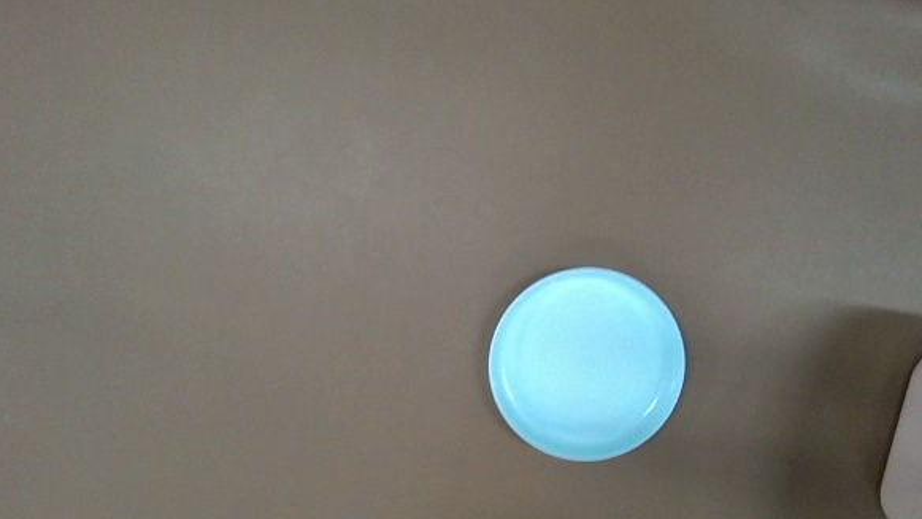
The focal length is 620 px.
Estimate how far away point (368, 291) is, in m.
0.612
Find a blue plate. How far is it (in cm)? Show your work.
Position in the image: (587, 364)
Edges: (516, 434), (656, 295)
Size in pixels = sqrt((656 - 516)^2 + (434 - 295)^2) = 197 px
Actual size: about 18.9 cm
Depth = focal length * actual size / size in pixels = 620 * 18.9 / 197 = 59.5 cm
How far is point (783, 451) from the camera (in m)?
0.605
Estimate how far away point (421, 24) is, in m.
0.579
